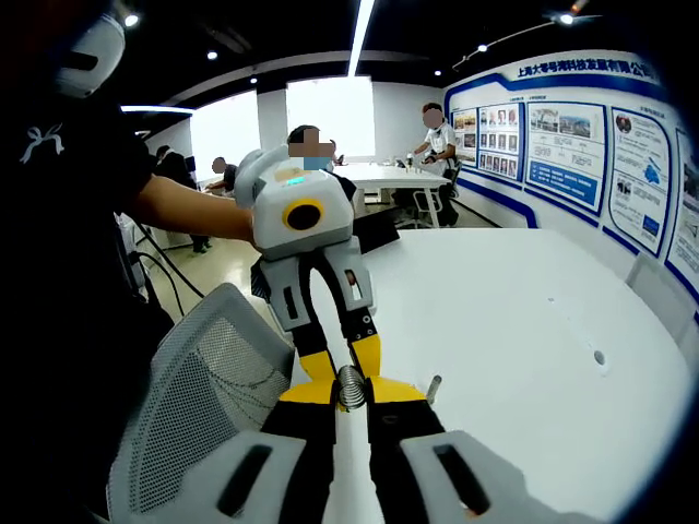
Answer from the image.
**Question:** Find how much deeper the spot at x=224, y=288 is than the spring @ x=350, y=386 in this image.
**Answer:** approx. 17 cm

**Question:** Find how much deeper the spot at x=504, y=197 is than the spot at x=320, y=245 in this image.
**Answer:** approx. 240 cm

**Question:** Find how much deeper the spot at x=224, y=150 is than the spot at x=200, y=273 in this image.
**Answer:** approx. 158 cm

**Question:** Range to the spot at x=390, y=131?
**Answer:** approx. 389 cm

